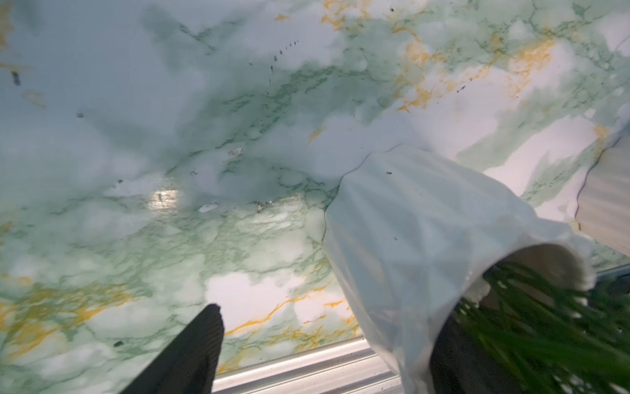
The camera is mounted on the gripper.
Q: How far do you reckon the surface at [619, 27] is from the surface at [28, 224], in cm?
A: 34.5
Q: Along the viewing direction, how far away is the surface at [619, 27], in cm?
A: 16.5
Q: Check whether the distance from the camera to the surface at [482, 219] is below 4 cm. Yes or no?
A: No.
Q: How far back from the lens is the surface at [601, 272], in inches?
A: 11.1
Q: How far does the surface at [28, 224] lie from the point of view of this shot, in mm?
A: 110
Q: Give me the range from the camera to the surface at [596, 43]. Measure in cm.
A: 16.4
